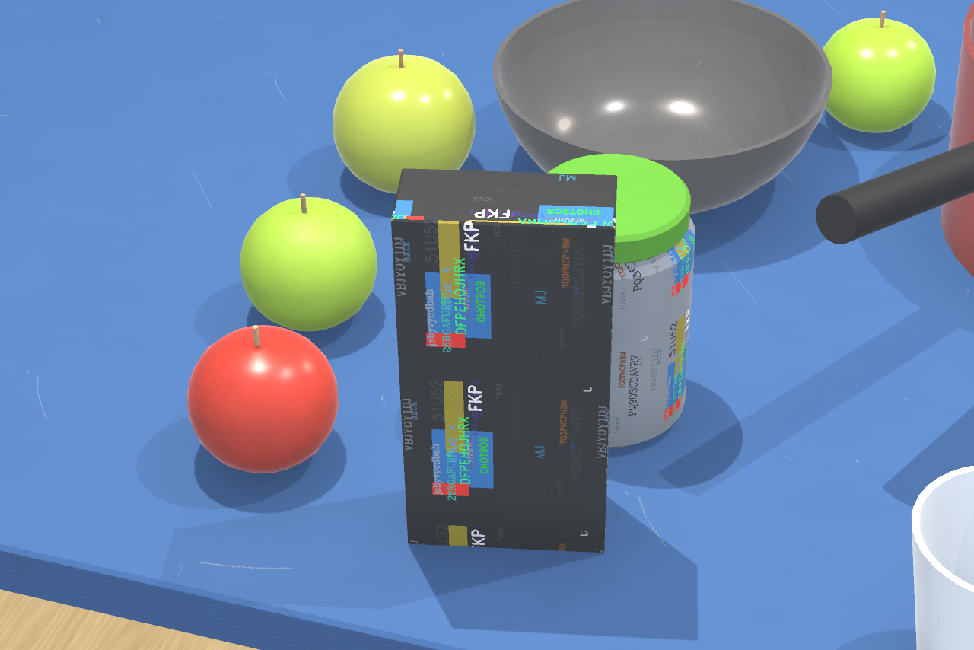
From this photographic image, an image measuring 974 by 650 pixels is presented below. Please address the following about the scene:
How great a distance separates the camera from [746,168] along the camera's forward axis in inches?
39.61

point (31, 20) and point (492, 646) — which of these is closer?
point (492, 646)

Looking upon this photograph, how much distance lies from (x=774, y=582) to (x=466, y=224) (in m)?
0.220

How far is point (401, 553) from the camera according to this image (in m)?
0.863

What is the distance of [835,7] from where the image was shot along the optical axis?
4.127ft

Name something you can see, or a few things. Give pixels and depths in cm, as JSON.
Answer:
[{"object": "box", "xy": [504, 355], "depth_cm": 79.7}]

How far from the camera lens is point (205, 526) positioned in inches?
34.61

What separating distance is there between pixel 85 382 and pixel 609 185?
0.321 m

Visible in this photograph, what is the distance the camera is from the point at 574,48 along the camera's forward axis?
113.3 cm

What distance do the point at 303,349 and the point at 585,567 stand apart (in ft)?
0.532

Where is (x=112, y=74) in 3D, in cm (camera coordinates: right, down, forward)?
(-23.2, -15.5, 120.1)

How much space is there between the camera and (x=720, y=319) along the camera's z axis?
99.6 cm

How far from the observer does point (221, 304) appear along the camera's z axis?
101.2 centimetres

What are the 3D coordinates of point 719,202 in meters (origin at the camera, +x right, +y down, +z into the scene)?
(0.124, -0.065, 1.031)

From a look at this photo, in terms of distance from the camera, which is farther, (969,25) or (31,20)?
(31,20)

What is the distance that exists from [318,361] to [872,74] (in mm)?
393

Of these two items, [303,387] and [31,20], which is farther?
[31,20]

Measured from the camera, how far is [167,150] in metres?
1.131
